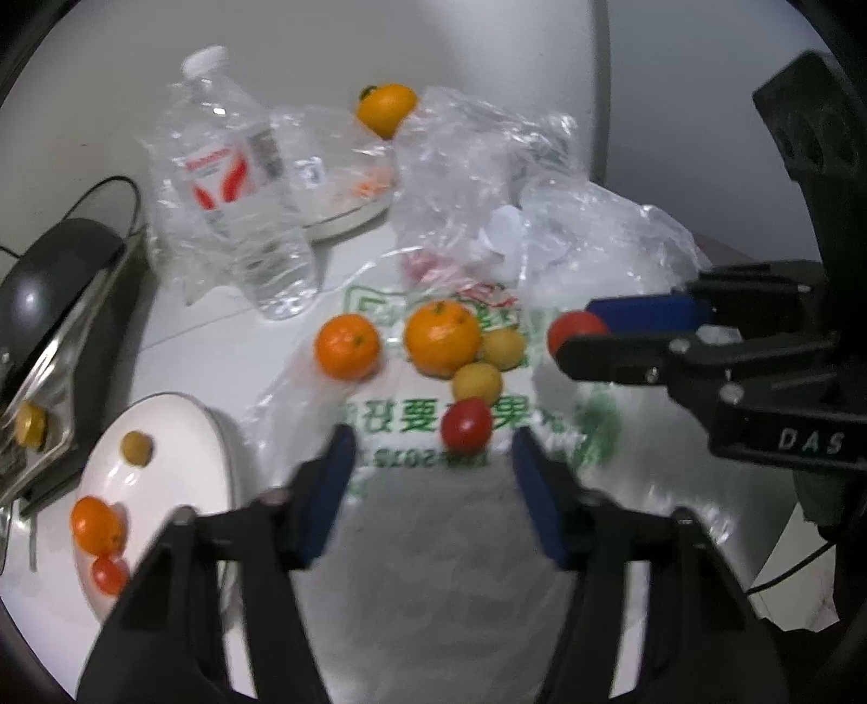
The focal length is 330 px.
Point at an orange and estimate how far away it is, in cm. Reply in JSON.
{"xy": [440, 336], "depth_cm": 17.6}
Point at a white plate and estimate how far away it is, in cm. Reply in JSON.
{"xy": [188, 470], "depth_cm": 16.1}
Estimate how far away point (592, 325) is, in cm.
12.4
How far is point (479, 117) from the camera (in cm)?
18.6
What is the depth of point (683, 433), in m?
0.15
